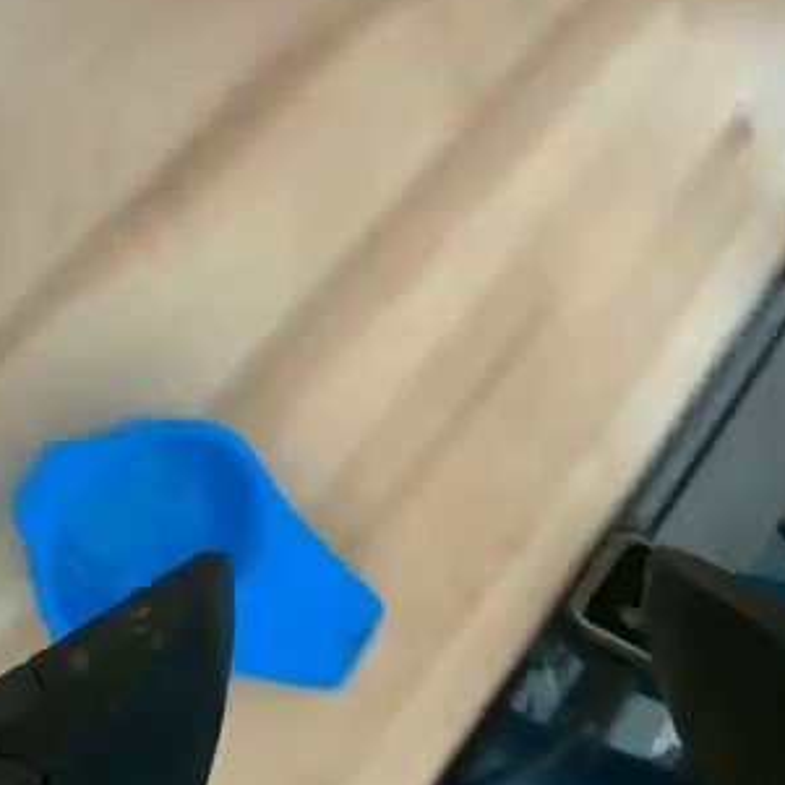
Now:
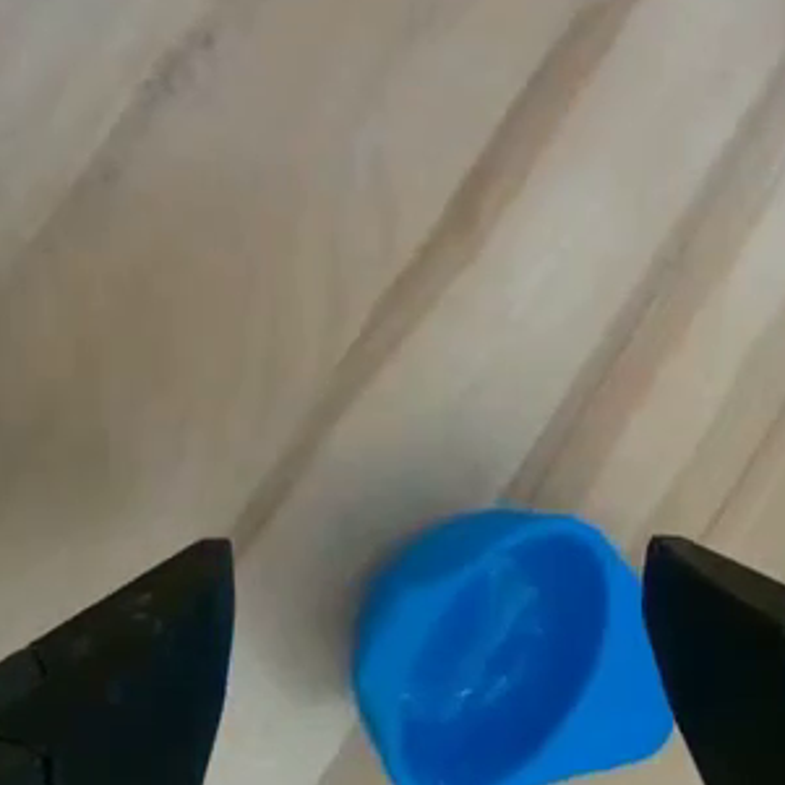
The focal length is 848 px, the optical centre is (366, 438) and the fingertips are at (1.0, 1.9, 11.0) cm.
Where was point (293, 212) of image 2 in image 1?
[21, 145]
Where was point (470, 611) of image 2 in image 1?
[122, 479]
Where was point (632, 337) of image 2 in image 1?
[323, 317]
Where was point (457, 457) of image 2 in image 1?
[151, 380]
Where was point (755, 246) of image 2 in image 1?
[437, 268]
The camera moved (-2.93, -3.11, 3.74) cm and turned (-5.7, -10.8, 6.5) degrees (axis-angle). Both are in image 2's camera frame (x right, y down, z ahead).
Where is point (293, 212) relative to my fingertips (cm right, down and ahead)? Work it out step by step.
Match in image 1: (21, 145)
Lens distortion: small
Corrected for the turn = (21, 145) rotated by (5.7, 10.8, -6.5) degrees = (153, 100)
Disparity in x = 153 − 293 = -140 px
Pixels from centre = 153 − 366 = -213 px
Depth = (focal length × move right − pixels from centre × move ahead) ÷ disparity = (848 × (-2.93) − (-213) × 3.74) ÷ (-140) = (-2484.64 − (-796.62)) ÷ (-140) = -1688.02 ÷ (-140) = 12.1 cm
Right of the camera = (x − centre x) × depth ÷ focal length = (293 − 366) × 12.1 ÷ 848 = -1.0 cm
Down from the camera = (y − centre y) × depth ÷ focal length = (212 − 438) × 12.1 ÷ 848 = -3.2 cm
Offset = (right, down, depth) − fingertips = (-1.0, -3.2, 12.1) − (1.0, 1.9, 11.0) = (-2.0, -5.1, 1.1) cm
Would the fingertips close on that exact spot? no
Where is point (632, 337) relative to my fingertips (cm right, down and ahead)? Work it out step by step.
Match in image 1: (323, 317)
Lens distortion: small
Corrected for the turn = (323, 317) rotated by (5.7, 10.8, -6.5) degrees = (465, 225)
Disparity in x = 465 − 632 = -167 px
Pixels from centre = 465 − 366 = 99 px
Depth = (focal length × move right − pixels from centre × move ahead) ÷ disparity = (848 × (-2.93) − 99 × 3.74) ÷ (-167) = (-2484.64 − 370.26) ÷ (-167) = -2854.9 ÷ (-167) = 17.1 cm
Right of the camera = (x − centre x) × depth ÷ focal length = (632 − 366) × 17.1 ÷ 848 = 5.4 cm
Down from the camera = (y − centre y) × depth ÷ focal length = (337 − 438) × 17.1 ÷ 848 = -2.0 cm
Offset = (right, down, depth) − fingertips = (5.4, -2.0, 17.1) − (1.0, 1.9, 11.0) = (4.4, -3.9, 6.1) cm
Would the fingertips close on that exact spot? no
